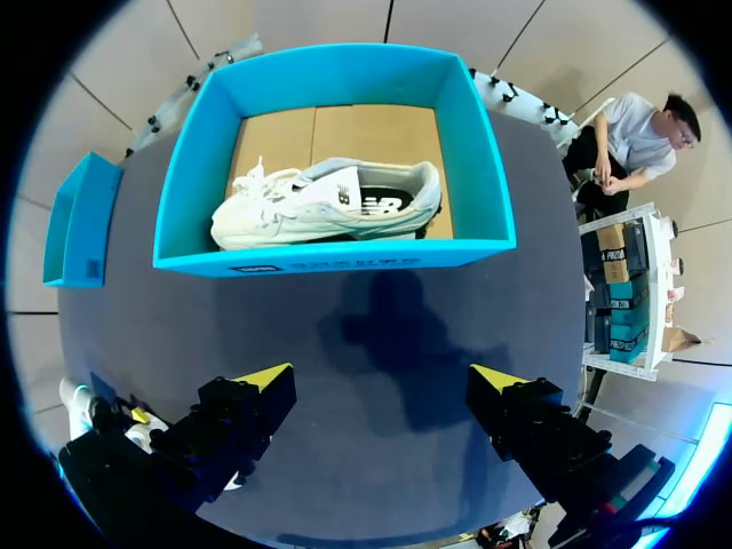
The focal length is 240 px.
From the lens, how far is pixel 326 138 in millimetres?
328

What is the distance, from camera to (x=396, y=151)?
33.8 centimetres

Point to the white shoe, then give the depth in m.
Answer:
[332, 201], 0.221 m

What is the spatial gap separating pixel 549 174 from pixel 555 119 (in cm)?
190.5

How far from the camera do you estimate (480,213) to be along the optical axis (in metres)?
0.257

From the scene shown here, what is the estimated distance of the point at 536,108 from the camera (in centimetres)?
131.7

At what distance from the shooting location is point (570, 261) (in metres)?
0.370

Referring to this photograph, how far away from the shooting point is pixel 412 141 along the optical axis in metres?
0.342

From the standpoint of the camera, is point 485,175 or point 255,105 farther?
point 255,105

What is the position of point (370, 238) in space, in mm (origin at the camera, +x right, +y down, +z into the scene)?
(-13, -47, 260)

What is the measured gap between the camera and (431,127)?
347 millimetres

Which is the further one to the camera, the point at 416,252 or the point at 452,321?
the point at 452,321

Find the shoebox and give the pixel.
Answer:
(344,259)

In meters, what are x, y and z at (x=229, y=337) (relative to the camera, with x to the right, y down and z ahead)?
(-0.229, 0.085, 0.302)

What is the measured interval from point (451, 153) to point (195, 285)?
17.63 inches

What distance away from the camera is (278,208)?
0.720 ft

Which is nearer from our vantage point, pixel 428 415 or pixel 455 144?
pixel 455 144

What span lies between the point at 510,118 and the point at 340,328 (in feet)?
1.775

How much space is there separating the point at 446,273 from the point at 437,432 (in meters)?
0.254
